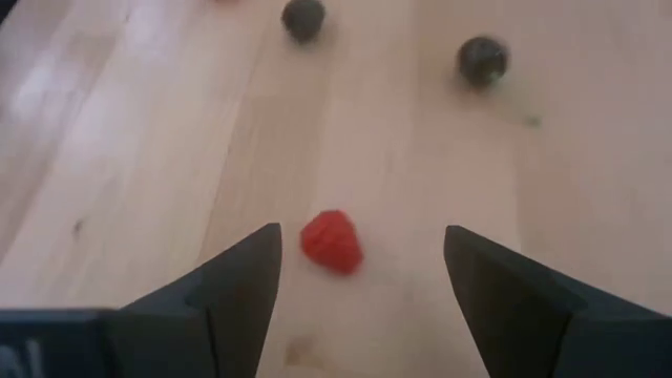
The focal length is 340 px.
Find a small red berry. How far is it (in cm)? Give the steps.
Location: (333, 240)
Edges: (310, 220), (359, 268)
Size in the image = sqrt((359 - 310)^2 + (268 - 220)^2) = 69 px
Actual size ≈ 2.9 cm
Depth = focal length * actual size / size in the image = 340 * 2.9 / 69 = 14.3 cm
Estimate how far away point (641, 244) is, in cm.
14.3
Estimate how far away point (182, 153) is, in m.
0.178
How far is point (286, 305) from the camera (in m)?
0.139
